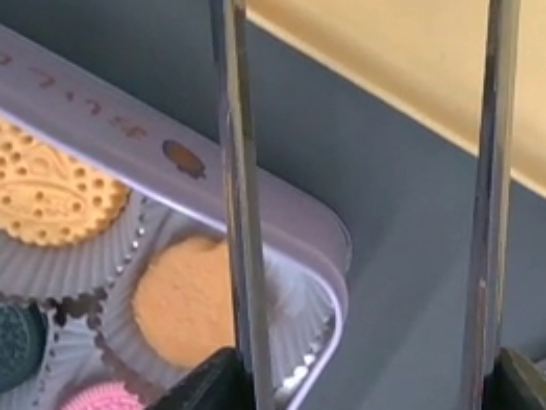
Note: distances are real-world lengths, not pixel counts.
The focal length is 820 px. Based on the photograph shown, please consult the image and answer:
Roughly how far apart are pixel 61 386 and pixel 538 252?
0.161 metres

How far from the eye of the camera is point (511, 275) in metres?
0.270

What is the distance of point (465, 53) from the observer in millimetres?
249

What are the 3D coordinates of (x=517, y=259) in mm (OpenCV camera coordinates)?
(83, 18, 268)

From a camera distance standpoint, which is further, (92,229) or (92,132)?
(92,229)

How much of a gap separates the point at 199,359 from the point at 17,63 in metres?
0.102

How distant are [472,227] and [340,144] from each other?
2.03 inches

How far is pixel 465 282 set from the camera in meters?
0.273

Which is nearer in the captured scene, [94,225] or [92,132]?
[92,132]

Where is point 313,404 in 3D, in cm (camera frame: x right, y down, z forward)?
(1.5, 7.2, 29.3)

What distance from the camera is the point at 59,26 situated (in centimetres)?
26.4

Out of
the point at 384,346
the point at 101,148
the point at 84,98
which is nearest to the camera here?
the point at 101,148

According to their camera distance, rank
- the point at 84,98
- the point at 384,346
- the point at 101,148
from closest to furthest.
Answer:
the point at 101,148 < the point at 84,98 < the point at 384,346

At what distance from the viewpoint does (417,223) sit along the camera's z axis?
0.882 ft

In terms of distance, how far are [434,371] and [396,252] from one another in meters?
0.047

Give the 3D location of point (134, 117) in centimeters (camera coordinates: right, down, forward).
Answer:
(-4.0, -2.6, 25.3)

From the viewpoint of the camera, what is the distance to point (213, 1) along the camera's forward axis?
9.71 inches

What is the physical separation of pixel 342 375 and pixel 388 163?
0.079 m

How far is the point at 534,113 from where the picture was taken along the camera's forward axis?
0.826 ft

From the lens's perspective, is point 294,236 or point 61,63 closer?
point 294,236

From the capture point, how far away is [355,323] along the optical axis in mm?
282

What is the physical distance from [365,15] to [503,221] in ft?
0.261

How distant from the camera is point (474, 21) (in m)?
0.246
